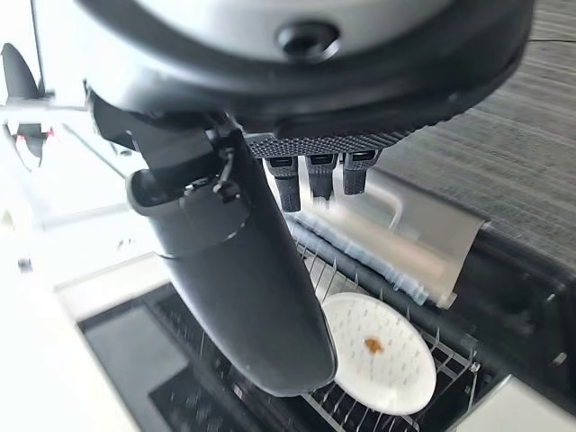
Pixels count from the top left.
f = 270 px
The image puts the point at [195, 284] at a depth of 7.5 centimetres.
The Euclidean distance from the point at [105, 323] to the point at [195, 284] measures 51.6 centimetres.
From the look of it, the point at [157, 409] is 38.7 centimetres from the camera.
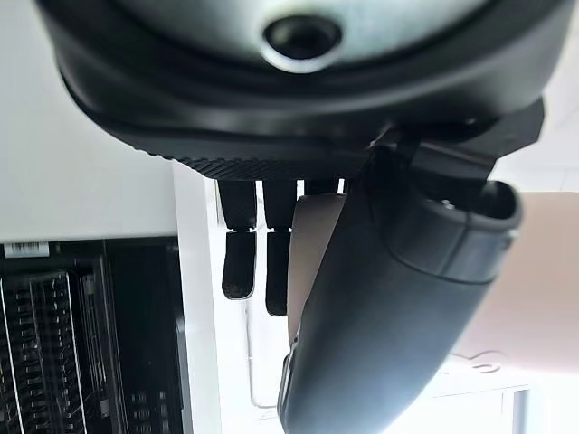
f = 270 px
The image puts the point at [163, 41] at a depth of 4.5 centimetres.
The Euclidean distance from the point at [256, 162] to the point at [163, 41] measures 4.0 centimetres.
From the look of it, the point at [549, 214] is 8.2 centimetres from the camera.
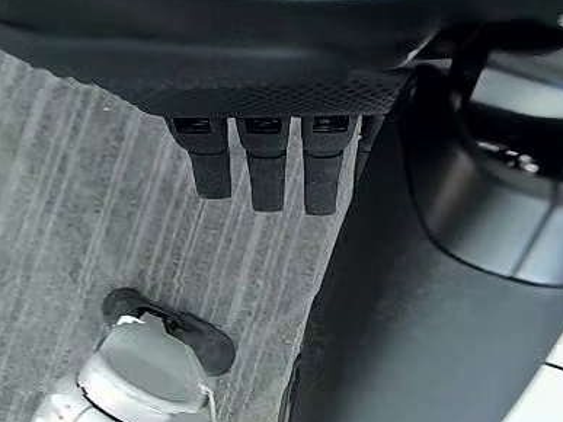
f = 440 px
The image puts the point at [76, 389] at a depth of 30.0 centimetres.
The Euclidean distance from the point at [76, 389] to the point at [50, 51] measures 29.6 centimetres.
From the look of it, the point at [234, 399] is 59.8 centimetres from the camera.
